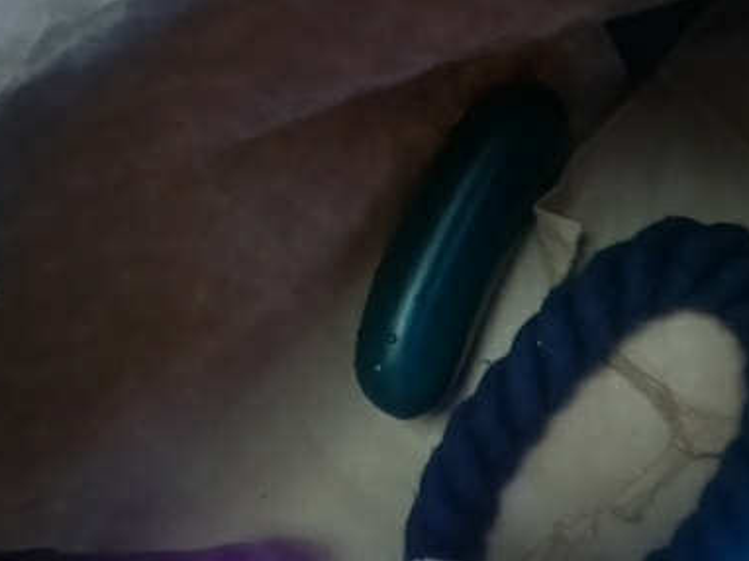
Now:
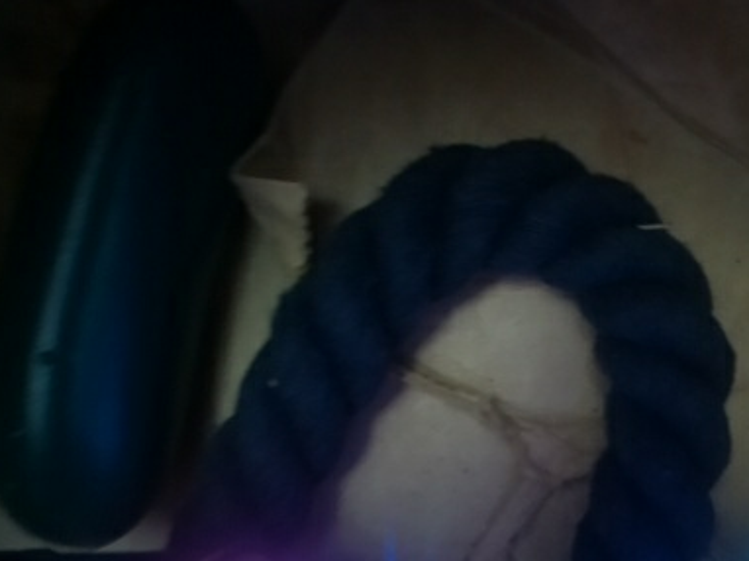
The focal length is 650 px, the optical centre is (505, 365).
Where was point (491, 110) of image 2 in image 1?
[705, 195]
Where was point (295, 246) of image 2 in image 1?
[564, 260]
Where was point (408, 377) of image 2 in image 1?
[613, 360]
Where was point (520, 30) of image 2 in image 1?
[736, 143]
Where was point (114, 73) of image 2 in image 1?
[482, 130]
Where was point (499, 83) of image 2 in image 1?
[714, 177]
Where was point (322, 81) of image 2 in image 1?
[594, 153]
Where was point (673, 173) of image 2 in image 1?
out of view
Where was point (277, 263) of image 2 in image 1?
[546, 264]
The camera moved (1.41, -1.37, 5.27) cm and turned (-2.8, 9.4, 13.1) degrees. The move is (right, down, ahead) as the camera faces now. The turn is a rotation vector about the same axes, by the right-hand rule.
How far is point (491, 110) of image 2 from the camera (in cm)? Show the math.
Match in image 1: (705, 195)
Lens distortion: small
With the camera's turn undone = (705, 195) rotated by (2.8, -9.4, -13.1) degrees = (550, 138)
Shift in x = 550 - 491 = 59 px
Pixels from centre = 550 - 505 = 45 px
Depth = (focal length * move right - pixels from centre * move ahead) / shift = (650 * 1.41 - 45 * 5.27) / 59 = (916.5 - 237.15) / 59 = 679.35 / 59 = 11.5 cm
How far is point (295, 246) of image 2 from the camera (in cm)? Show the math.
Match in image 1: (564, 260)
Lens distortion: small
With the camera's turn undone = (564, 260) rotated by (2.8, -9.4, -13.1) degrees = (429, 229)
Shift in x = 429 - 295 = 134 px
Pixels from centre = 429 - 505 = -76 px
Depth = (focal length * move right - pixels from centre * move ahead) / shift = (650 * 1.41 - (-76) * 5.27) / 134 = (916.5 - (-400.52)) / 134 = 1317.02 / 134 = 9.8 cm
